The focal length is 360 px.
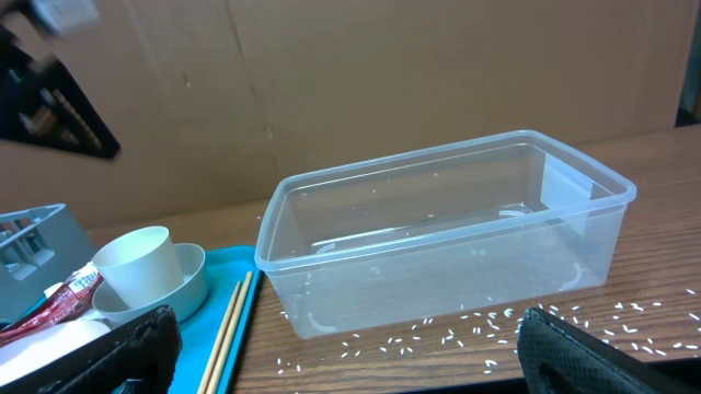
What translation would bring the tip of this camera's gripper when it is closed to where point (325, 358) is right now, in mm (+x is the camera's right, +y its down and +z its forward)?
(-19, 110, 219)

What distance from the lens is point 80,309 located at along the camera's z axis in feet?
1.326

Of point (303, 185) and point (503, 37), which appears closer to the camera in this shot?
point (303, 185)

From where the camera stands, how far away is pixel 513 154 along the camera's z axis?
0.431 metres

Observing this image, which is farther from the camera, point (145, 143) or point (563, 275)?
point (145, 143)

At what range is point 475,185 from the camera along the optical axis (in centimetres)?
45.2

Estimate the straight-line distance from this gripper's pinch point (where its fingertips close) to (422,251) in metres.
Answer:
0.197

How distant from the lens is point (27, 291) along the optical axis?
0.461 m

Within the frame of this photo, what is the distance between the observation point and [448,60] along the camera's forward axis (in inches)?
21.48

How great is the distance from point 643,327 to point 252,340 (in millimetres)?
337

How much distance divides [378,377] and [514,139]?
308 mm

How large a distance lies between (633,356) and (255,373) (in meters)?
0.299

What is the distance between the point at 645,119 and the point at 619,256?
1.225 feet

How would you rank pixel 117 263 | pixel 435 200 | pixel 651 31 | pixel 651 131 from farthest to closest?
pixel 651 131 > pixel 651 31 > pixel 435 200 > pixel 117 263

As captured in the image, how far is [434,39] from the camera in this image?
1.745 feet

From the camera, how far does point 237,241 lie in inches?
21.09

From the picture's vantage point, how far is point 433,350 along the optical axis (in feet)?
0.977

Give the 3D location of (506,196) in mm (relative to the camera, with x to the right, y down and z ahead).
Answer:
(206, 1, 458)

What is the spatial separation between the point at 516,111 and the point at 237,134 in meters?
0.467

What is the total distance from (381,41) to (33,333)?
57.5 cm

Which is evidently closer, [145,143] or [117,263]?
[117,263]

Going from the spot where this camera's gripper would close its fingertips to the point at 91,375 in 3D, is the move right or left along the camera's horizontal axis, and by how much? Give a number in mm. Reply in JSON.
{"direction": "left", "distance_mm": 46}

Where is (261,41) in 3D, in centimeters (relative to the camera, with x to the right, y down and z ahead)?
(-13.1, -23.5, 53.7)

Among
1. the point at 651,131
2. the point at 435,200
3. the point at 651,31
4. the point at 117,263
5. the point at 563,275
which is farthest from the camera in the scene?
the point at 651,131

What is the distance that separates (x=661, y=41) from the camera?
1.733 ft

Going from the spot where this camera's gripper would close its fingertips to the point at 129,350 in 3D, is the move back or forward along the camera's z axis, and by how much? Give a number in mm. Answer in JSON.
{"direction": "back", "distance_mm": 20}

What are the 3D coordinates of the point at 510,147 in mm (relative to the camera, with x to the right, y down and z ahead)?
(197, -58, 426)
